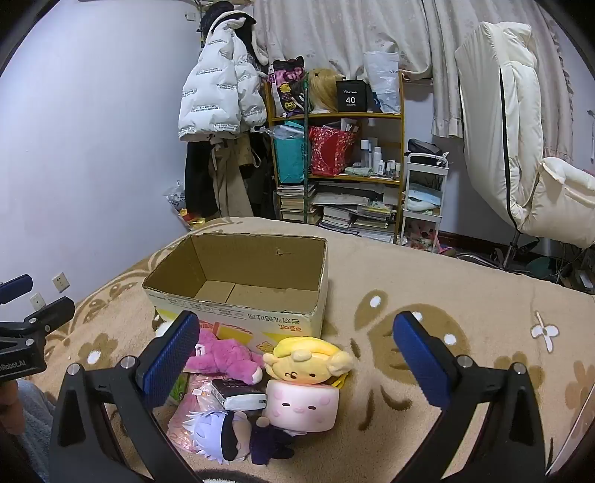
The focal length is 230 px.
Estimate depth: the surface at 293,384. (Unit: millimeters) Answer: 206 mm
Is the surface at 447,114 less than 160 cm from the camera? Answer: yes
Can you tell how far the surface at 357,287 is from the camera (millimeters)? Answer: 406 mm
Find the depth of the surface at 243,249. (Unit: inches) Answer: 14.7 in
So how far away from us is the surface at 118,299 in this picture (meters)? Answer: 0.392 m
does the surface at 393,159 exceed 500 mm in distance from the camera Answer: yes
